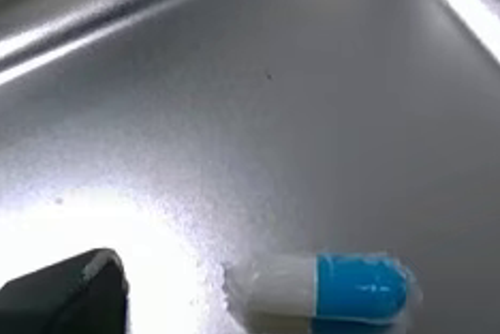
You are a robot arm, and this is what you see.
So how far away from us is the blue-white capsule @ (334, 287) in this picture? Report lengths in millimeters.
The camera is 101 mm from the blue-white capsule @ (334, 287).
